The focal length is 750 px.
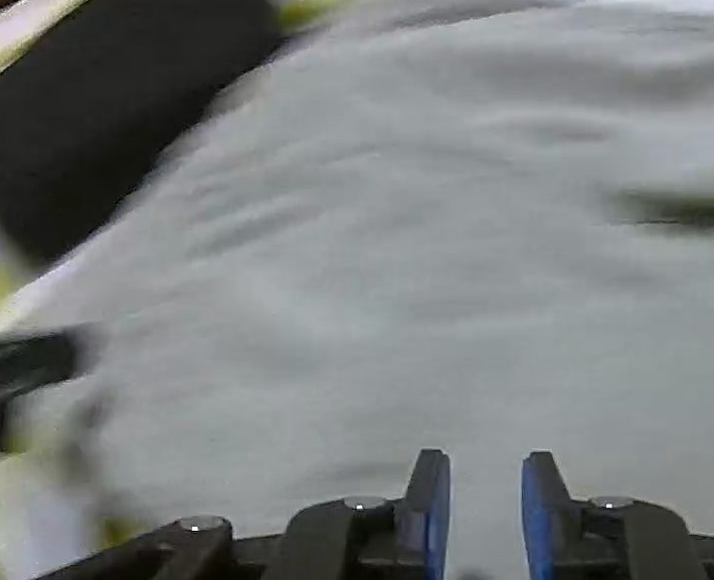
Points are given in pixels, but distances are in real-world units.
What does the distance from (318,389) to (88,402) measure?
0.097m

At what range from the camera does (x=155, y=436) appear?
10.40 inches

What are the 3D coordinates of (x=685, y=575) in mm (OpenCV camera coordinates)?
(35, 31, 72)

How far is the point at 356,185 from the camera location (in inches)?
13.21

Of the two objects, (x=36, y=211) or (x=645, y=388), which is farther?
(x=36, y=211)

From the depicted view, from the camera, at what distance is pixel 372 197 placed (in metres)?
0.326

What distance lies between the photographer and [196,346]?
292mm

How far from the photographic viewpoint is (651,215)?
280 millimetres

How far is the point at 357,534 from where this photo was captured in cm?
9.2

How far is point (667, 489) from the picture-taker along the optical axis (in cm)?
19.0

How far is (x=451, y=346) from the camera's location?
0.256 m

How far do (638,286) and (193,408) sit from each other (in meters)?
0.166

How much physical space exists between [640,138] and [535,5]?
15.5cm

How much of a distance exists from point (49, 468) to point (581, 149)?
260 mm

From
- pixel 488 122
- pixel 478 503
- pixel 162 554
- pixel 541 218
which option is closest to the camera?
pixel 162 554

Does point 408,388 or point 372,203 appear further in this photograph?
point 372,203

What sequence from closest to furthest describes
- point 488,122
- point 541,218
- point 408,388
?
point 408,388 < point 541,218 < point 488,122

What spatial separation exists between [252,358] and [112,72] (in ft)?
0.820

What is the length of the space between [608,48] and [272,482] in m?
0.273

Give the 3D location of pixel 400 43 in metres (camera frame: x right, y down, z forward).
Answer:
(0.023, -0.143, 0.421)

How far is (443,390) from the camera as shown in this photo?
242 millimetres

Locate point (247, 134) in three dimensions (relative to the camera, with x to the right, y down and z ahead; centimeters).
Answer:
(-6.1, -8.5, 40.4)

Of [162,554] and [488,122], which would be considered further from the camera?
[488,122]
